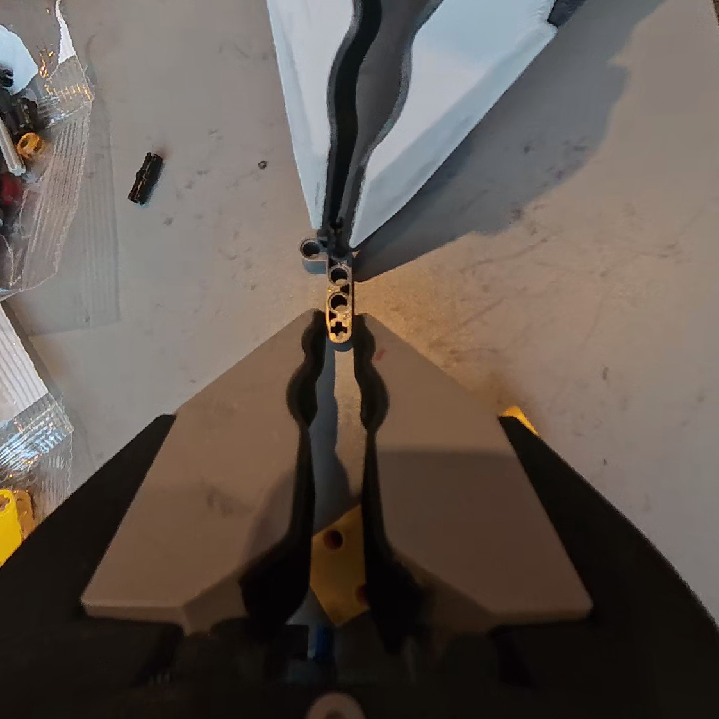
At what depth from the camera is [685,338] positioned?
0.493 feet

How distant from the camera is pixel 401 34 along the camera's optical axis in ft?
0.544

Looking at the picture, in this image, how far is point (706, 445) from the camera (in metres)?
0.146

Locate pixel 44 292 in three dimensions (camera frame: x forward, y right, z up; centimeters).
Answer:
(16.0, -10.0, 2.1)

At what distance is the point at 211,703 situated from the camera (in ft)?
0.165

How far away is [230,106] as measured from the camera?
16.5 centimetres

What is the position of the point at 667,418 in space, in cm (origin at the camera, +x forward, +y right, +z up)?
(14.8, 8.6, -1.6)

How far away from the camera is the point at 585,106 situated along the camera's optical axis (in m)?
0.160

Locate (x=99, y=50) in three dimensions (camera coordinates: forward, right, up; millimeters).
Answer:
(170, -87, 103)

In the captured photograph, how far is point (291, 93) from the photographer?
12.0cm

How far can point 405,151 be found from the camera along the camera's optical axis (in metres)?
0.117

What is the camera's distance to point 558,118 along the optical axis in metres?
0.160
